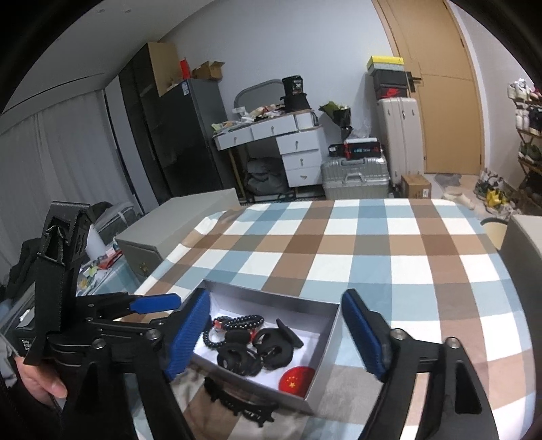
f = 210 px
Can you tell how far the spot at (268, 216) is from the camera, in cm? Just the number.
54.1
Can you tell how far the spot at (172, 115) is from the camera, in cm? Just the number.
173.1
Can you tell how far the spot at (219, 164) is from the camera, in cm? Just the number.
195.7
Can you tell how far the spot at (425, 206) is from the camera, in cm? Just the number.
39.3
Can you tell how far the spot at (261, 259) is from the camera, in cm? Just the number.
38.5
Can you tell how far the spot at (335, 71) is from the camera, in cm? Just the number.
144.1
